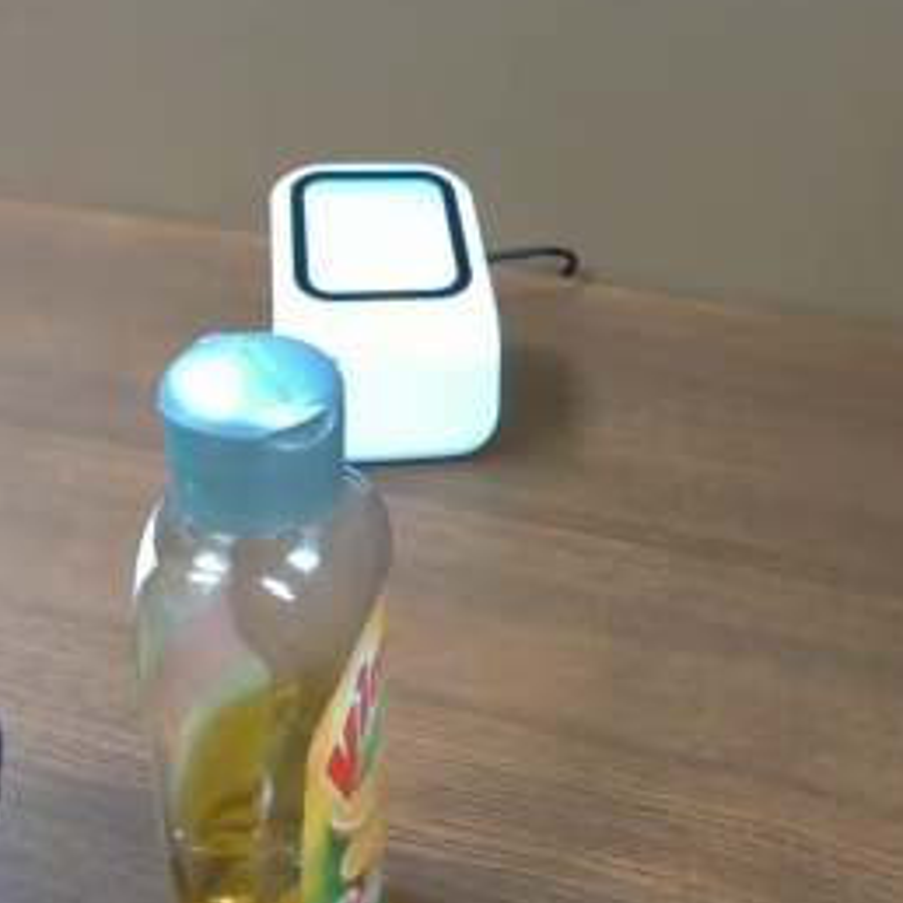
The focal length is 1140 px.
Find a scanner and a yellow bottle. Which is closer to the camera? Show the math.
Scanner: pixel (383, 355), depth ≈ 44.4 cm
Yellow bottle: pixel (271, 645), depth ≈ 19.8 cm
Depths: 19.8 < 44.4
Closer: yellow bottle
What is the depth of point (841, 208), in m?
0.601
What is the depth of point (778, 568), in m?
0.417
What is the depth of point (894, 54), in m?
0.561
